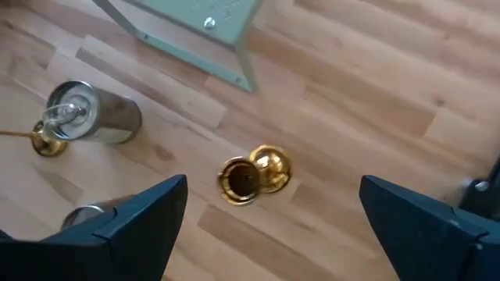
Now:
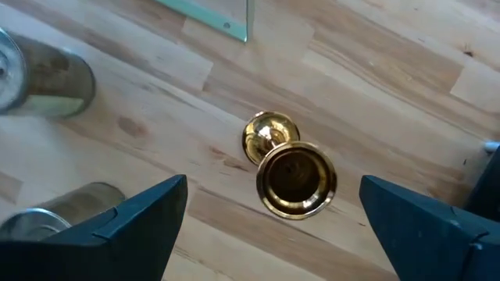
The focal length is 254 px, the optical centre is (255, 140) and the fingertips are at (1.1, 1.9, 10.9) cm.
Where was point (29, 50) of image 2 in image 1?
[103, 98]
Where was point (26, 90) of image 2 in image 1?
[97, 124]
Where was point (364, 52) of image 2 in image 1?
[346, 100]
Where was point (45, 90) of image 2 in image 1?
[109, 124]
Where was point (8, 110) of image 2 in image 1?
[84, 137]
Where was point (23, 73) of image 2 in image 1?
[97, 113]
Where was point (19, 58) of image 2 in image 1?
[97, 103]
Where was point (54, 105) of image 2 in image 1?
[112, 135]
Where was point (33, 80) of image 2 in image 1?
[103, 117]
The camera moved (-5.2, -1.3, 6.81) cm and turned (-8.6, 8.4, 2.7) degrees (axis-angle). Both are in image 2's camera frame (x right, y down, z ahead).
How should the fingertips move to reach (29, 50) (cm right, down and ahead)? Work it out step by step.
In image 1: (103, 98)
Lens distortion: small
With the camera's turn undone = (103, 98) rotated by (8.6, -8.4, -2.7) degrees = (37, 60)
Disparity in y = 60 - 50 = 10 px
Pixels from centre = 60 - 140 = -80 px
Depth = (focal length * move down - pixels from centre * move ahead) / disparity = (254 * (-1.3) - (-80) * 6.81) / 10 = (-330.2 - (-544.8)) / 10 = 214.6 / 10 = 21.5 cm
Right of the camera: about -19.4 cm
Down from the camera: about -7.7 cm
From the fingertips = (right, down, depth) - fingertips = (-19.4, -7.7, 21.5) - (1.1, 1.9, 10.9) = (-20.5, -9.6, 10.6) cm
Is that point where the fingertips would close? no
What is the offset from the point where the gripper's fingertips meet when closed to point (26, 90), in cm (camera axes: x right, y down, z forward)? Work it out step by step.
In image 1: (97, 124)
Lens distortion: small
With the camera's turn undone = (97, 124) rotated by (8.6, -8.4, -2.7) degrees = (34, 90)
Disparity in x = 34 - 26 = 8 px, too small to triangulate
Depth by eye: about 20.9 cm
Right of the camera: about -19.1 cm
Down from the camera: about -4.1 cm
From the fingertips = (right, down, depth) - fingertips = (-19.1, -4.1, 20.9) - (1.1, 1.9, 10.9) = (-20.2, -6.0, 10.0) cm
Is that point where the fingertips would close? no
